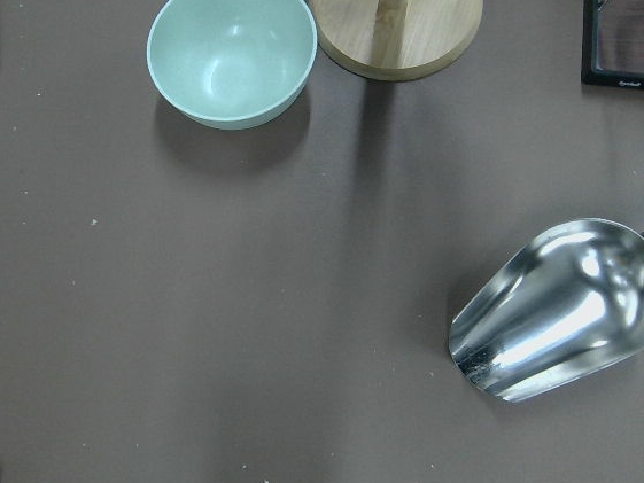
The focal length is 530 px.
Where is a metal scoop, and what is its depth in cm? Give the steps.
Location: (558, 316)
Edges: (526, 245), (580, 376)
Apparent size = √((580 - 526)² + (376 - 245)²) = 142 px
True size ≈ 9.3 cm
Distance from the camera = focal length × true size / apparent size = 530 × 9.3 / 142 = 34.7 cm
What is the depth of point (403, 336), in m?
0.397
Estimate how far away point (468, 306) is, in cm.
37.6
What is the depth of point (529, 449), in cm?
36.9
